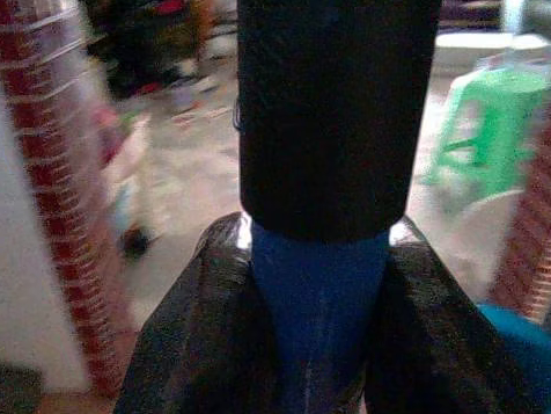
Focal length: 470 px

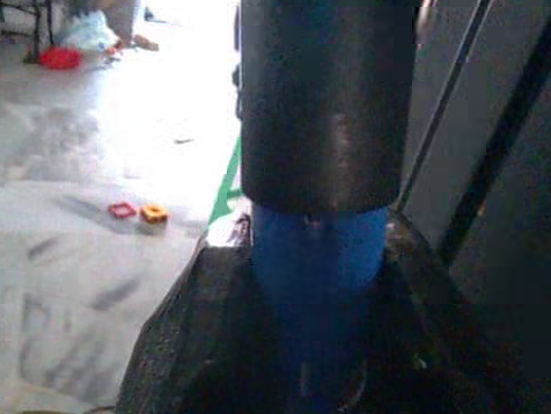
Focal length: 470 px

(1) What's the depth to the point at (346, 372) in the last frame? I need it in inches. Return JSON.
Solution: {"answer_in": 2.9}
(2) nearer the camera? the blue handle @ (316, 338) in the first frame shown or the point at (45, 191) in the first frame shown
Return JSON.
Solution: {"answer": "blue handle @ (316, 338) in the first frame shown"}
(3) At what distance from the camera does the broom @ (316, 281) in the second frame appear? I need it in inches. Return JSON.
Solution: {"answer_in": 2.6}
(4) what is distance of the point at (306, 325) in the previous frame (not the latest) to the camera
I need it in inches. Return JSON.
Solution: {"answer_in": 2.7}
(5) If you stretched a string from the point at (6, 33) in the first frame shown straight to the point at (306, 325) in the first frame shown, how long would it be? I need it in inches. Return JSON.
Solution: {"answer_in": 27.0}
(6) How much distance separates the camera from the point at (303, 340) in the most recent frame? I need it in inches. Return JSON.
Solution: {"answer_in": 2.8}
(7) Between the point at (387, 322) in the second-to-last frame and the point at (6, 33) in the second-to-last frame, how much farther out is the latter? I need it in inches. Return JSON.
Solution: {"answer_in": 20.9}
